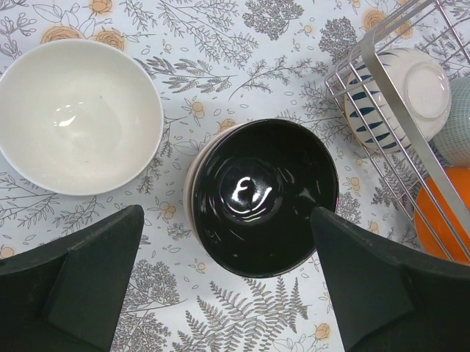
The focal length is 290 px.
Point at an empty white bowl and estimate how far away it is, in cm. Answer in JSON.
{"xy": [74, 113], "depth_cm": 25.3}
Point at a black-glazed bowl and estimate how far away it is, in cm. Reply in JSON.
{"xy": [264, 193], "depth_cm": 24.4}
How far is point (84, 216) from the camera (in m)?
0.268
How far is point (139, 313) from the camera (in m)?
0.276
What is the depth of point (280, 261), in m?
0.217
